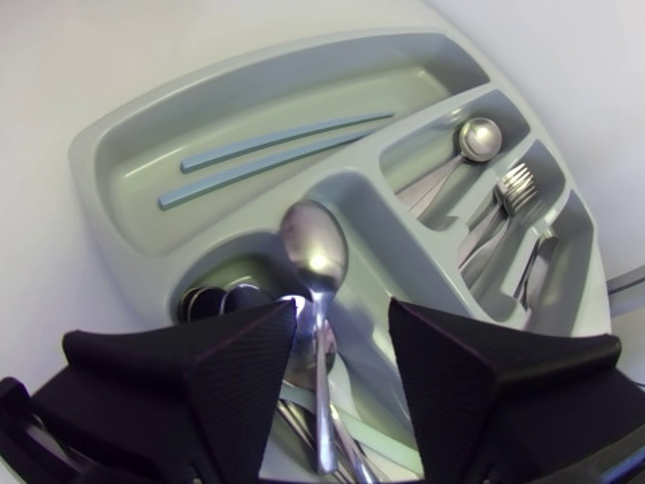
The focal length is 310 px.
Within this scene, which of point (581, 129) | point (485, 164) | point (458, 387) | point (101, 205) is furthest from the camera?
point (581, 129)

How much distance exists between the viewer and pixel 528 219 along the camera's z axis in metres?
0.23

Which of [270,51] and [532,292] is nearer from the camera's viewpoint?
[270,51]

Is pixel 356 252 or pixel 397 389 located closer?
pixel 397 389

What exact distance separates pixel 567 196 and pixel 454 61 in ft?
0.60

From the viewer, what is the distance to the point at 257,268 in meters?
0.14

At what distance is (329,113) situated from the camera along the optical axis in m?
0.21

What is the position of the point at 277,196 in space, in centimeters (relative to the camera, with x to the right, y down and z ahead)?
(-1.9, -1.9, 12.7)

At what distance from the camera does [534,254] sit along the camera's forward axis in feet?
0.80

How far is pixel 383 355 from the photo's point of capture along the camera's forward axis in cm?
12.0

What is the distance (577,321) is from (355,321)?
18.6 cm

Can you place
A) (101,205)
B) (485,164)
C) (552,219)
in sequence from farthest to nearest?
(485,164) > (552,219) > (101,205)

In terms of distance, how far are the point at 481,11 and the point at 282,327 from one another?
0.65 m

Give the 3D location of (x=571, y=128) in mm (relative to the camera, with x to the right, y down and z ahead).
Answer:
(490, -221, 424)

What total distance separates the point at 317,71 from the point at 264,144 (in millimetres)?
71

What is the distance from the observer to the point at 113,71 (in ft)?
0.53

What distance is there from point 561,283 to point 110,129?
1.144ft

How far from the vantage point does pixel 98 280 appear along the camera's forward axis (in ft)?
0.40

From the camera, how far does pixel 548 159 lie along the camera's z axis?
9.57 inches

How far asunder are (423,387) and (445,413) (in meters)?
0.02

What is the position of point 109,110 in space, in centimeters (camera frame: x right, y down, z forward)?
(-14.2, -8.3, 15.1)

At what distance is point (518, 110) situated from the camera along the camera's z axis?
24.4cm
